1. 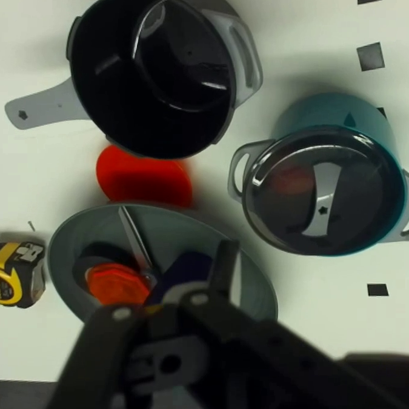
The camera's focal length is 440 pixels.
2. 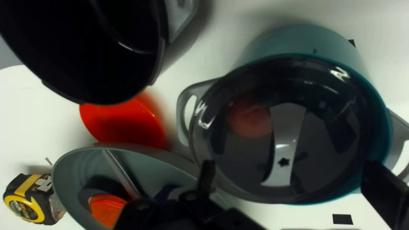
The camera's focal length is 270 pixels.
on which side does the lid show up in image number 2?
right
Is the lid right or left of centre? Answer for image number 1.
right
